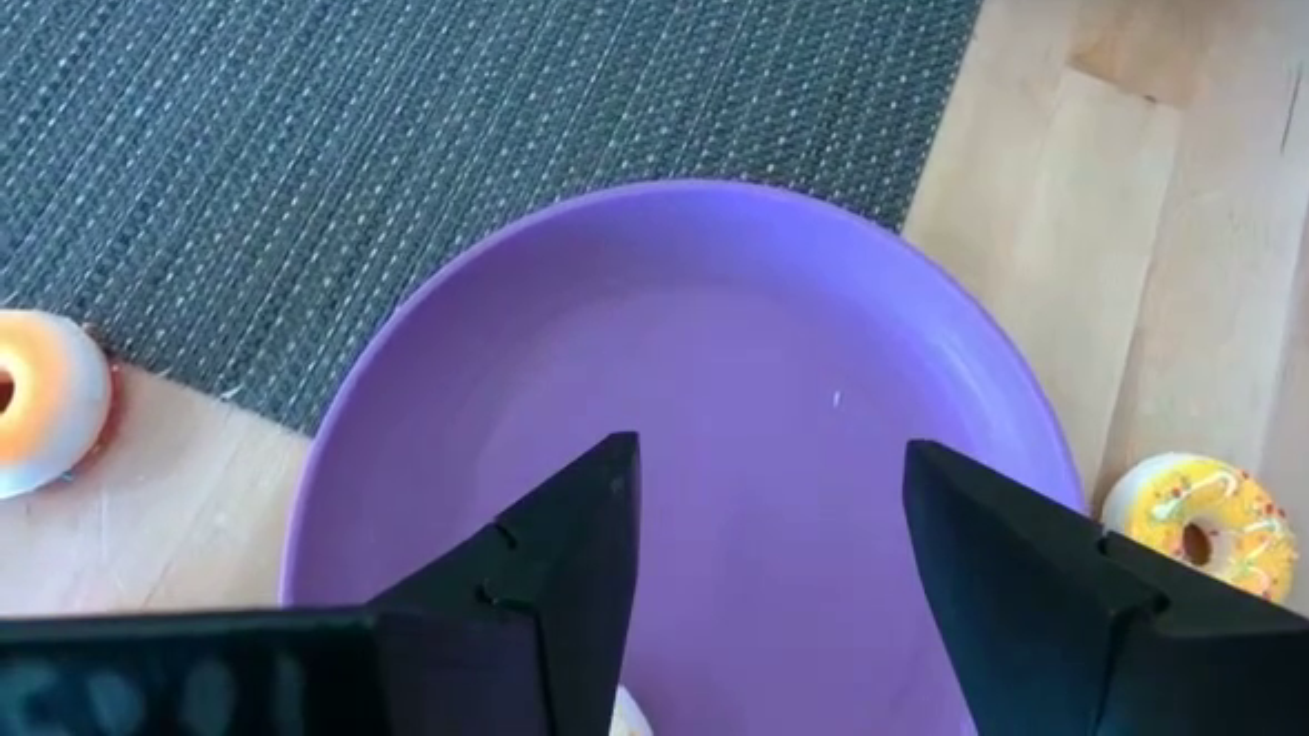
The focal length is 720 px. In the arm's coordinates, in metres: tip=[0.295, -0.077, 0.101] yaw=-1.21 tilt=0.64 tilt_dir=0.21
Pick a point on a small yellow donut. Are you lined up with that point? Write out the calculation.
Small yellow donut: pixel (1201, 523)
Going straight down, the gripper lands at: (714, 508)
Gap right in the image ≈ 0.139 m
Gap up in the image ≈ -0.005 m
Image right, in the arm's axes = (cos(yaw), sin(yaw)) = (cos(-1.21), sin(-1.21)) = (0.353, -0.936)
Image up, in the arm's axes = (-sin(yaw), cos(yaw)) = (0.936, 0.353)
Move = gap right × image right + gap up × image up = 0.139 × (0.353, -0.936) + (-0.005) × (0.936, 0.353) = (0.044, -0.132) m
Goal = tip + move = (0.295, -0.077) + (0.044, -0.132) = (0.339, -0.209) m
Length of the move = √(0.044² + (-0.132)²) = 0.139 m
Lined up (within 0.02 m)? 0.139 ≥ 0.02, so no
